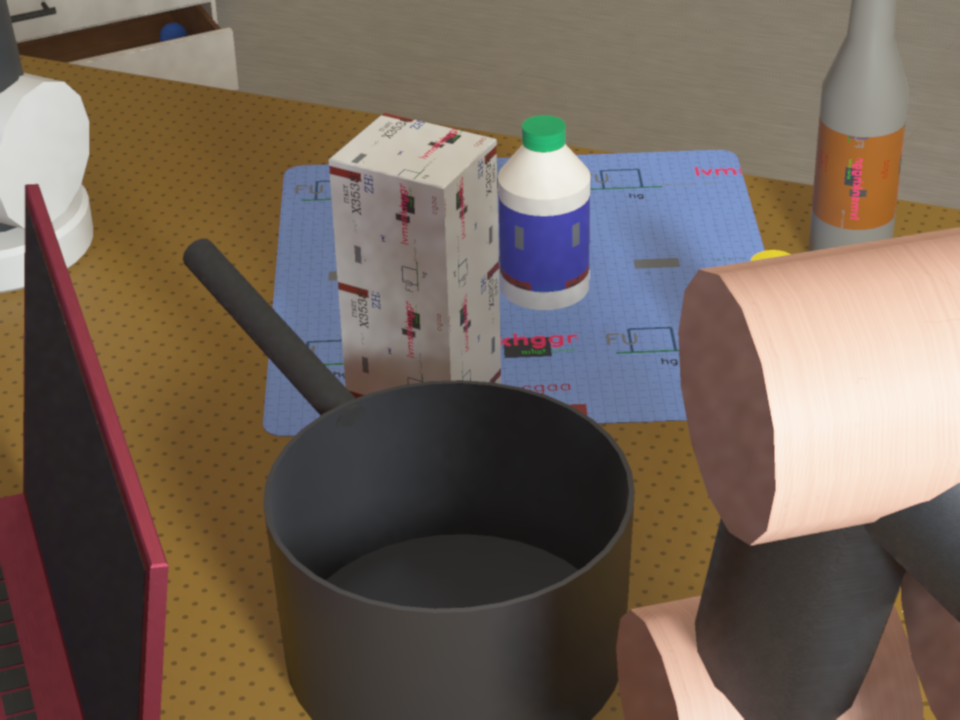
Prompt: Give an estimate of the distance between the surface at 403,497 and the bottle at pixel 544,220.
A. 0.27 m B. 0.46 m
Response: A

Prompt: How far is the surface at 403,497 from me, looking through this camera?
A. 0.59 m B. 1.21 m
Response: B

Prompt: Do you think the surface at 534,434 or the bottle at pixel 544,220 is closer to the camera?
A. the bottle at pixel 544,220 B. the surface at 534,434
Response: B

Prompt: Work out how far the pot at pixel 438,540 is from the camera's viewpoint.
A. 5.91 m B. 3.50 m C. 2.08 m D. 1.23 m
Response: D

Prompt: What's the distance to the box at pixel 416,255 from the camera position?
A. 0.61 m B. 1.22 m C. 0.86 m D. 1.72 m
Response: B

Prompt: which of the surface at 910,58 and the surface at 286,576 does the camera see from farther away
A. the surface at 910,58 B. the surface at 286,576
Response: A

Prompt: For this image, determine the depth of the surface at 393,232.
A. 2.28 m B. 4.26 m C. 0.65 m D. 1.22 m
Response: D

